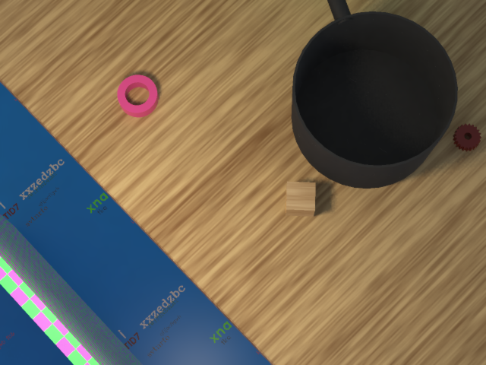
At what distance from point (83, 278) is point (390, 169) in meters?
1.112

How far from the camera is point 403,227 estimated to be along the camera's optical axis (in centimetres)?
127.7

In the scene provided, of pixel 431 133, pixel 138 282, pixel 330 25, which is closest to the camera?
pixel 330 25

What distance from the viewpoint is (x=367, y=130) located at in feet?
4.283

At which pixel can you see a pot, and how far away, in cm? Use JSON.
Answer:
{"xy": [371, 97], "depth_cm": 131.6}

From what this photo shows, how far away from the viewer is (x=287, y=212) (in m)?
1.265

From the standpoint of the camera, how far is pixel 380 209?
4.210 feet

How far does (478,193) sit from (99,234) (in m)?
1.083

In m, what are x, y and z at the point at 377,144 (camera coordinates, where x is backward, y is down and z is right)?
(-1.301, -0.050, 0.176)

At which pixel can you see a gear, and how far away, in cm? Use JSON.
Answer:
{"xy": [468, 132], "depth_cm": 129.4}

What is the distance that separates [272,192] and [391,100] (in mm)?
200

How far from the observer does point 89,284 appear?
214.4 centimetres

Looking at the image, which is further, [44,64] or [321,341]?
[44,64]

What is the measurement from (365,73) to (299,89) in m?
0.091

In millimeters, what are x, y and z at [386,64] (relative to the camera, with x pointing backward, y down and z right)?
(-1328, -158, 192)

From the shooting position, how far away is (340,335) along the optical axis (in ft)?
4.082

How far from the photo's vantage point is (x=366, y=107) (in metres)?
1.313

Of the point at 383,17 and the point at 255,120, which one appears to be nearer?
the point at 383,17

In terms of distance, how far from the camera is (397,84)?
1321 mm
